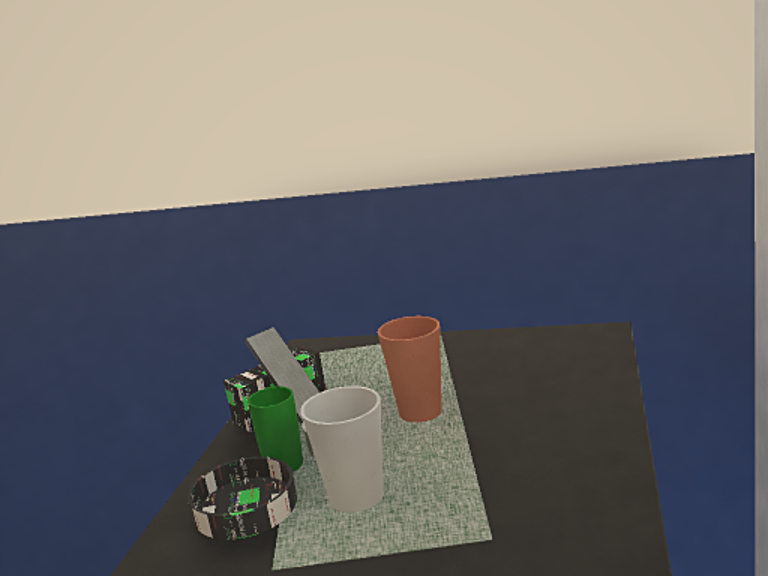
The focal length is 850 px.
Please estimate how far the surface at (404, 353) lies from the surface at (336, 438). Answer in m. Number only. 0.185
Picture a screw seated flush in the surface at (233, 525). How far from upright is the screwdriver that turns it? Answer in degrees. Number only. 89
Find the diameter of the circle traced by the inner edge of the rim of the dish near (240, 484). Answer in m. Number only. 0.102
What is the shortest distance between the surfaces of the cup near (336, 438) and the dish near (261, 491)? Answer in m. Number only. 0.031
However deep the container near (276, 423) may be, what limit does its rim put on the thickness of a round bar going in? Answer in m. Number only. 0.046
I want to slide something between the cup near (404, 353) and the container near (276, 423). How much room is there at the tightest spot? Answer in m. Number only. 0.120
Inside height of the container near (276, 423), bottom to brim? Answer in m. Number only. 0.079
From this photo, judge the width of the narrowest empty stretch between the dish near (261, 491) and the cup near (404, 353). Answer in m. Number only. 0.166
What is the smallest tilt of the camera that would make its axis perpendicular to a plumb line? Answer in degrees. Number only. 19
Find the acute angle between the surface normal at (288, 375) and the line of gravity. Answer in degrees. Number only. 43
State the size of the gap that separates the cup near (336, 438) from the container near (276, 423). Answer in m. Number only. 0.055
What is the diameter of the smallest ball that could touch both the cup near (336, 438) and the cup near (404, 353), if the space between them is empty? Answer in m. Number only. 0.106
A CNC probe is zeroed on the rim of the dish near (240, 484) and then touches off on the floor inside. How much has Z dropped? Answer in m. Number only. 0.023
